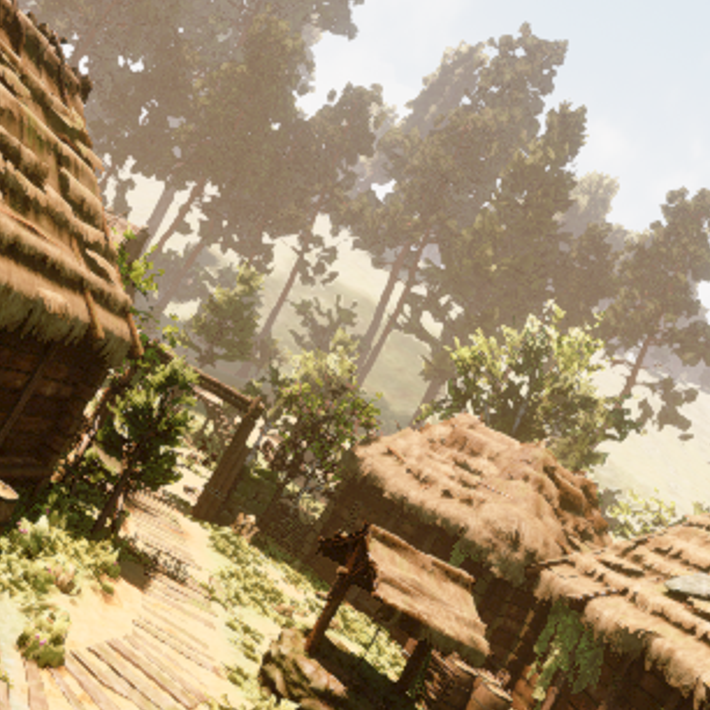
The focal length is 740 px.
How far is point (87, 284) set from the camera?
41.2 feet

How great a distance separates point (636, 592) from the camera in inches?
682

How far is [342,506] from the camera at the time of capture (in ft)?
77.0

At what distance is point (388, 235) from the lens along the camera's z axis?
67.4 meters

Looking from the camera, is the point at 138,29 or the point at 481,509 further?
the point at 138,29

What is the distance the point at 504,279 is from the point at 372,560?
55.1m

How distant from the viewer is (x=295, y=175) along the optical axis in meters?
66.1

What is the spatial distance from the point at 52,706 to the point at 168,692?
2.18 m

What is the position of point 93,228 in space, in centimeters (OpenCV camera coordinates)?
(-516, -252, 1385)

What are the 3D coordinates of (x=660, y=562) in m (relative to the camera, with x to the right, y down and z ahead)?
(6.47, 4.42, 17.91)

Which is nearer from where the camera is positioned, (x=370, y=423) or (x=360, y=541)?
(x=360, y=541)

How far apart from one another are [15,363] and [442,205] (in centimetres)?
5904

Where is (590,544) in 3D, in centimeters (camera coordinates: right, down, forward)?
(624, 506, 2214)

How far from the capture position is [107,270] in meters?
13.4

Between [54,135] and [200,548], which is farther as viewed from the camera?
[200,548]

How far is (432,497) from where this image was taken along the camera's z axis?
2100cm

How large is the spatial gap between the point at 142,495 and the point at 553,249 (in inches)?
2063

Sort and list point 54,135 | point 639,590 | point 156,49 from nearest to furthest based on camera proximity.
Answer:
point 54,135 → point 639,590 → point 156,49

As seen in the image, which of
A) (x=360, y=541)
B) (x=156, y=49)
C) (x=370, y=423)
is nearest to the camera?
(x=360, y=541)

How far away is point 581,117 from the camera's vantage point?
66.6m

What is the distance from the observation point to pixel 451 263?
65.4 m

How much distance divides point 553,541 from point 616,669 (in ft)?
13.4

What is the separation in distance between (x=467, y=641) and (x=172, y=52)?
58332 mm
